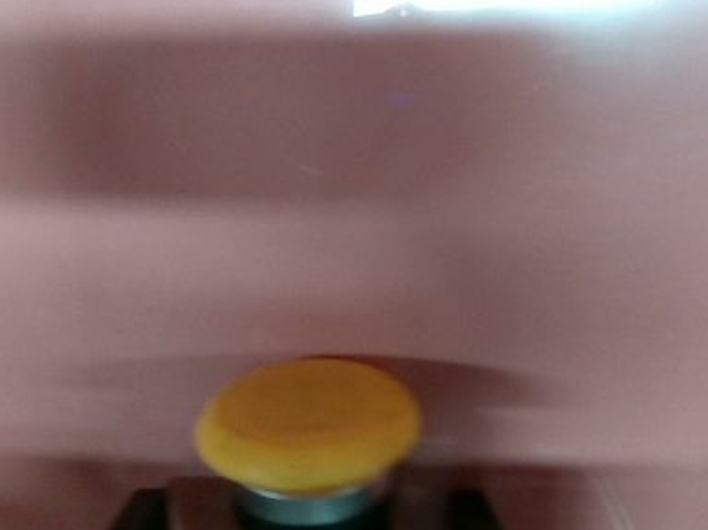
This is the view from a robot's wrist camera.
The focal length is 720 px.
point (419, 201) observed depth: 136 mm
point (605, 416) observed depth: 144 mm
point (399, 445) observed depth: 130 mm
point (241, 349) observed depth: 148 mm
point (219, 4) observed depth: 129 mm
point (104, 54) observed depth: 134 mm
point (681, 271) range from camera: 134 mm
